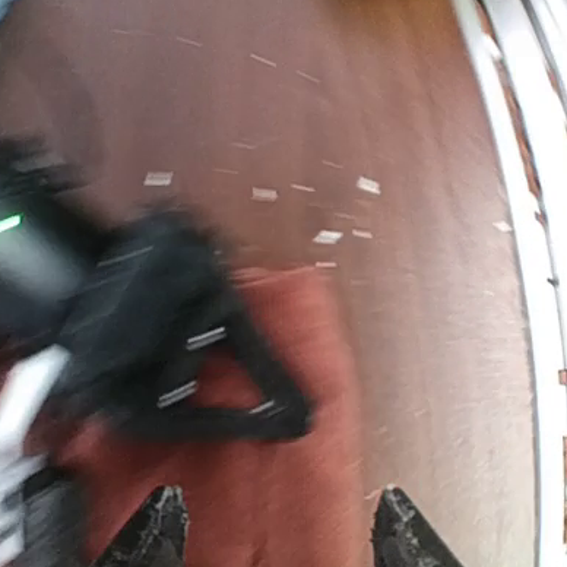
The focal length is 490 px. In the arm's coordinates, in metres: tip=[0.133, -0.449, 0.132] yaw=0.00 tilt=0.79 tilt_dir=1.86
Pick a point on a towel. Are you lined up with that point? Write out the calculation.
Towel: at (295, 471)
Going straight down, the gripper lands at: (351, 464)
Offset right in the picture ≈ -0.025 m
Offset up in the picture ≈ -0.002 m
Picture right, in the arm's axes = (cos(yaw), sin(yaw)) = (cos(0.00), sin(0.00)) = (1.000, 0.000)
Picture up, in the arm's axes = (-sin(yaw), cos(yaw)) = (0.000, 1.000)
Move = offset right × picture right + offset up × picture up = -0.025 × (1.000, 0.000) + (-0.002) × (0.000, 1.000) = (-0.025, -0.002) m
New position = tip + move = (0.133, -0.449) + (-0.025, -0.002) = (0.108, -0.451) m
Distance to move = √((-0.025)² + (-0.002)²) = 0.025 m
Lined up (within 0.02 m)? 0.025 ≥ 0.02, so no
